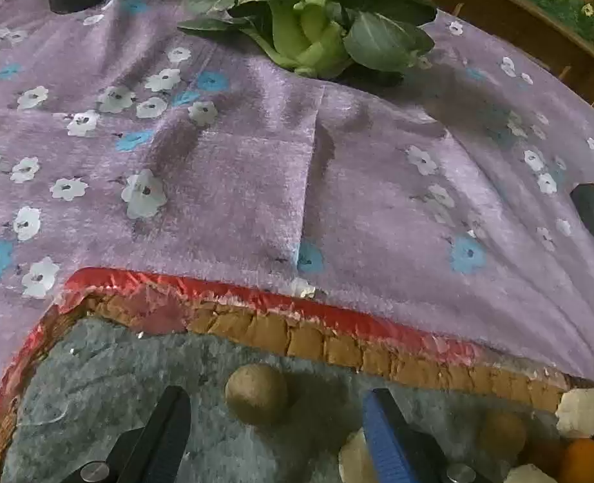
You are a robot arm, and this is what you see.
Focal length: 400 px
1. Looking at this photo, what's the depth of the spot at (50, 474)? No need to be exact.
4 inches.
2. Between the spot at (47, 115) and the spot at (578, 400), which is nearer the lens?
The spot at (578, 400).
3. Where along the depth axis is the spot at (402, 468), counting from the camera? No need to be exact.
3 inches.
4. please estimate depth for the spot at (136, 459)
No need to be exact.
3 inches.
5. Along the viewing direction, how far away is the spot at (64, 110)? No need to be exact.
8 inches.
